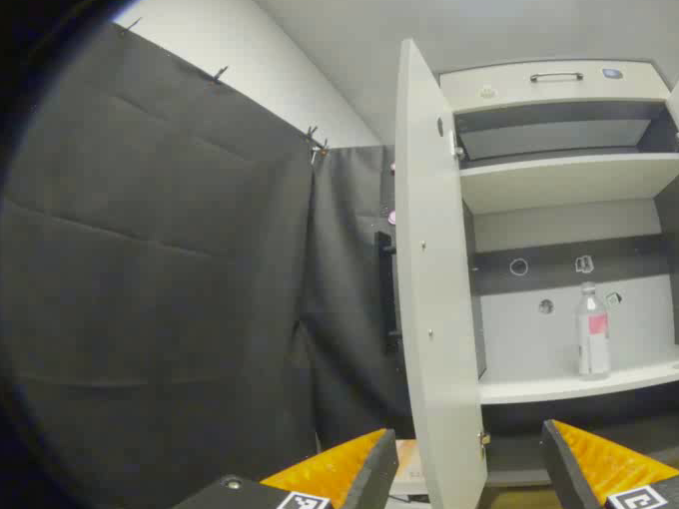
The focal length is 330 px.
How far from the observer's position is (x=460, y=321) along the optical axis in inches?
16.84

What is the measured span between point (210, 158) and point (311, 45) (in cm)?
200.6

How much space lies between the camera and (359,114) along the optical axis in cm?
306.4

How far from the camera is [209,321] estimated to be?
2.973 feet

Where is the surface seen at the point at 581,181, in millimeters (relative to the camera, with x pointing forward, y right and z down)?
(513, 492, -191)

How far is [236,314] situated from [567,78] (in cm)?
116.2

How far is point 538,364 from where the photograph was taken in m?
0.617

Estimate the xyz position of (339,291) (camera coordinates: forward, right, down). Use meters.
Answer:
(1.187, -0.005, 0.155)

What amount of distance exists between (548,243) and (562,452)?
2.374ft

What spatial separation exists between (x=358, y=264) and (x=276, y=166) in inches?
23.42

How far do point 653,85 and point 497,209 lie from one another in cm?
55.4

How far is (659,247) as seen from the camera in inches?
19.24

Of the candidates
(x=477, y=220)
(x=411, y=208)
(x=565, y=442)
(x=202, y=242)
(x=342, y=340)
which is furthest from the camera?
(x=342, y=340)

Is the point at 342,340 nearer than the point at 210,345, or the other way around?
the point at 210,345

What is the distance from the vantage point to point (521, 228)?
0.701m

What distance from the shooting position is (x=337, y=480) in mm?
102

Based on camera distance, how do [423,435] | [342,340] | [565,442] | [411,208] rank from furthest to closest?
[342,340] → [411,208] → [423,435] → [565,442]

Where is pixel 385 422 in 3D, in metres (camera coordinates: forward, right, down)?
(0.982, 0.115, 0.668)

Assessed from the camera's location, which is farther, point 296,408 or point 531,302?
point 296,408

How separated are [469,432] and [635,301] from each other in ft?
1.858

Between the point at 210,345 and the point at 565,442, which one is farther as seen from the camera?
the point at 210,345

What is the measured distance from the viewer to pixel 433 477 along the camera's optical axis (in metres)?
0.244

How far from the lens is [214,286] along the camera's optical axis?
0.956 m
